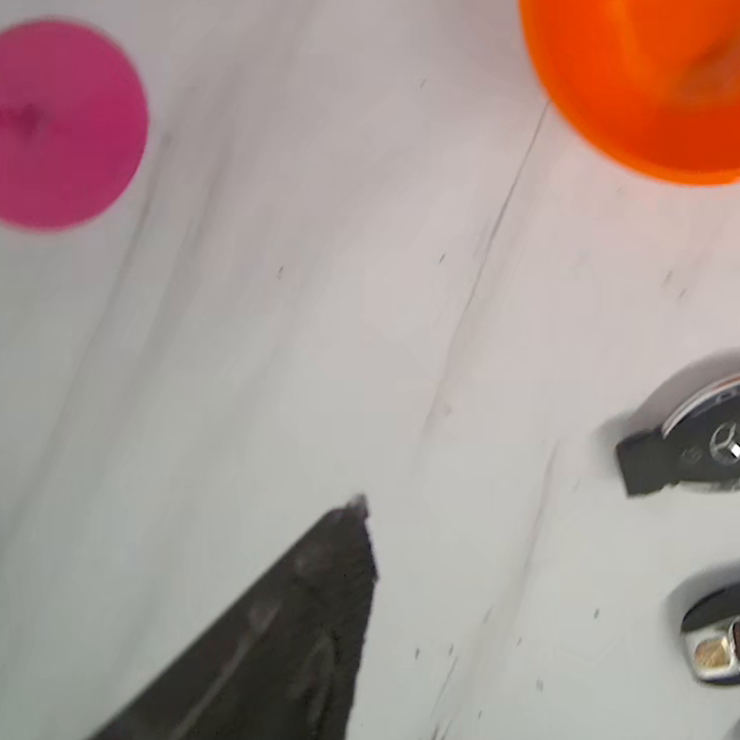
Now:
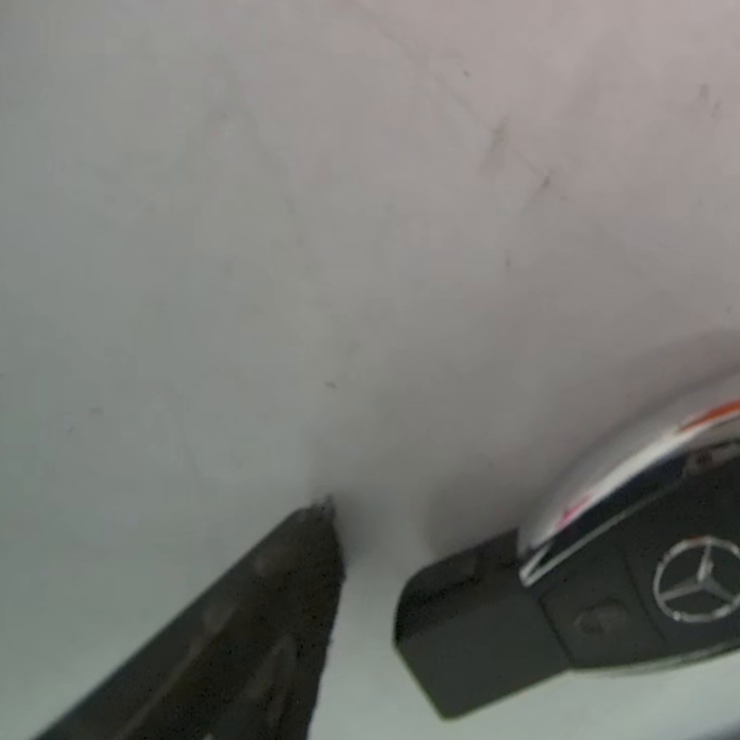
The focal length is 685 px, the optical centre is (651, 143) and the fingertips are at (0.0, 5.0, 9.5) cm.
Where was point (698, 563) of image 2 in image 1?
[728, 434]
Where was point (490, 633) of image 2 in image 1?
[650, 455]
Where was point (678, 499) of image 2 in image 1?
[722, 405]
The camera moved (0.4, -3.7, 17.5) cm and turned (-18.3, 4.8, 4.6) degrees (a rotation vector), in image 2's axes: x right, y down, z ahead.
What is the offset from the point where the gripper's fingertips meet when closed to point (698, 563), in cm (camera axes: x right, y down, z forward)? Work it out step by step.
Same point in image 1: (728, 434)
Lens distortion: small
With the camera's turn undone = (728, 434) rotated by (18.3, -4.8, -4.6) degrees = (679, 194)
Parallax in y = 194 - 563 = -369 px
Pixels from centre = 194 - 143 = 51 px
Depth = (focal length × move down - pixels from centre × move ahead) / parallax = (685 × (-3.7) - 51 × 17.5) / (-369) = (-2534.5 - 892.5) / (-369) = -3427 / (-369) = 9.3 cm
Right of the camera ≈ 0.6 cm
Down from the camera ≈ 5.3 cm
Offset = (right, down, depth) - fingertips = (0.6, 5.3, 9.3) - (0.0, 5.0, 9.5) = (0.6, 0.3, -0.2) cm
If I closed now, would that point be between the fingertips? yes
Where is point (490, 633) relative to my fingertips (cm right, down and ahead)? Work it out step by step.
Same point in image 1: (650, 455)
Lens distortion: small
With the camera's turn undone = (650, 455) rotated by (18.3, -4.8, -4.6) degrees = (609, 219)
Parallax in y = 219 - 633 = -414 px
Pixels from centre = 219 - 143 = 76 px
Depth = (focal length × move down - pixels from centre × move ahead) / parallax = (685 × (-3.7) - 76 × 17.5) / (-414) = (-2534.5 - 1330) / (-414) = -3864.5 / (-414) = 9.3 cm
Right of the camera ≈ -2.2 cm
Down from the camera ≈ 6.3 cm
Offset = (right, down, depth) - fingertips = (-2.2, 6.3, 9.3) - (0.0, 5.0, 9.5) = (-2.2, 1.3, -0.2) cm
If I closed now, would that point be between the fingertips? maybe
